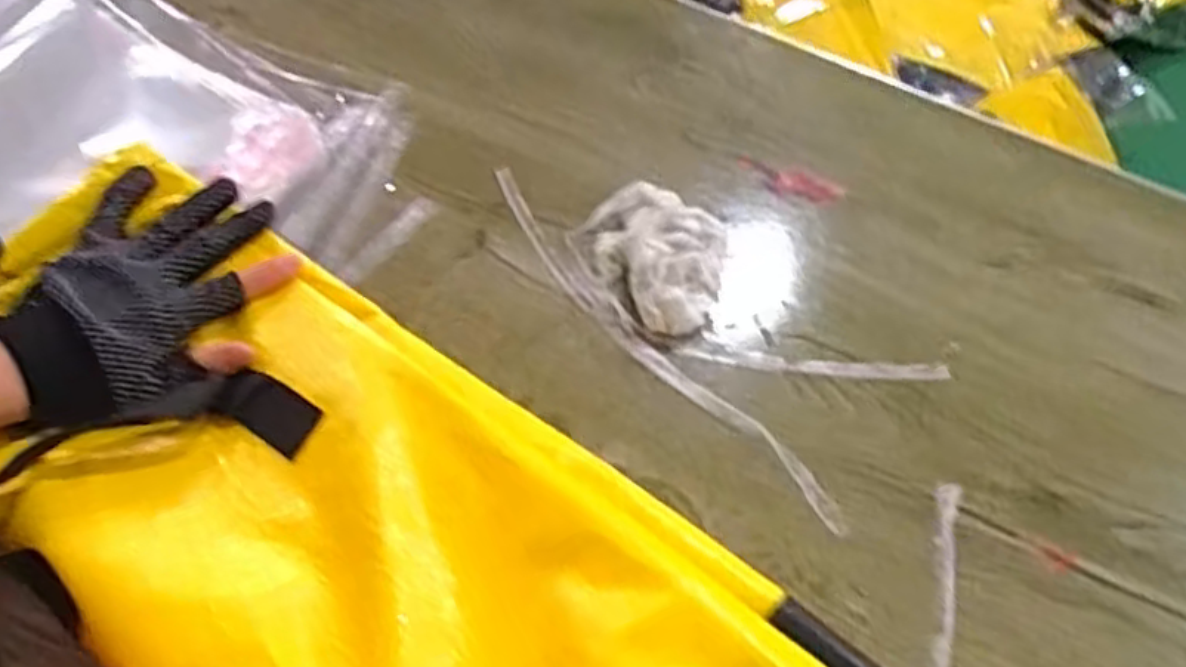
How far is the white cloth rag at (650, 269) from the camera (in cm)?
53.5
